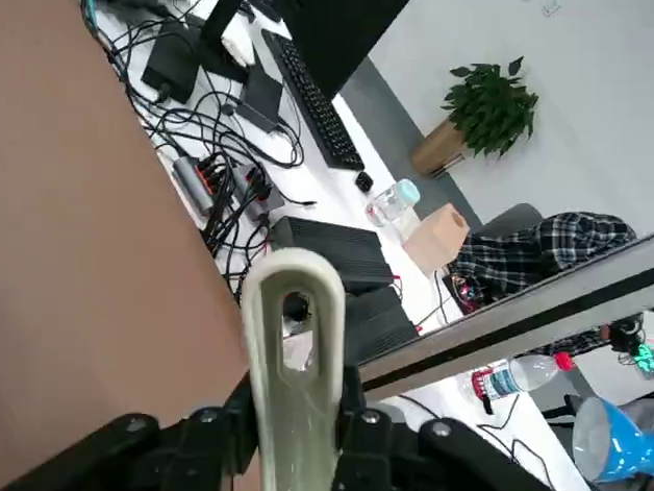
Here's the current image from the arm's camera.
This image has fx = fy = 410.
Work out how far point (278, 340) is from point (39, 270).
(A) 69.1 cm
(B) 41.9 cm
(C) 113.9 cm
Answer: B
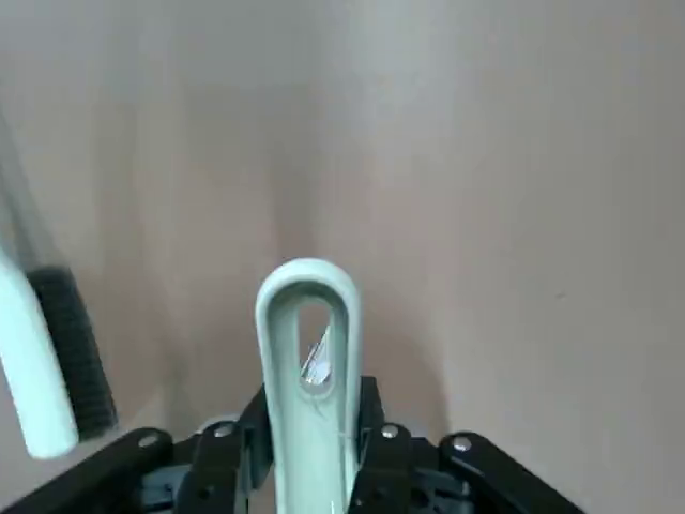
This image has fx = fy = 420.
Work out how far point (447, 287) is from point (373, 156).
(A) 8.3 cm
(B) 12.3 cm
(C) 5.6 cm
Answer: B
